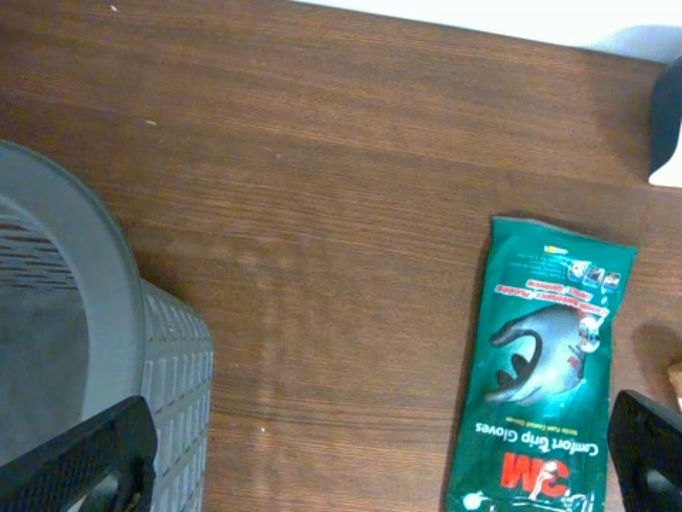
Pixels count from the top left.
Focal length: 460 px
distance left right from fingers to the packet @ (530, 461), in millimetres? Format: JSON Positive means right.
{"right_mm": 130}

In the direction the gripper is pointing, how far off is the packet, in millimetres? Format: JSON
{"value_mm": 216}

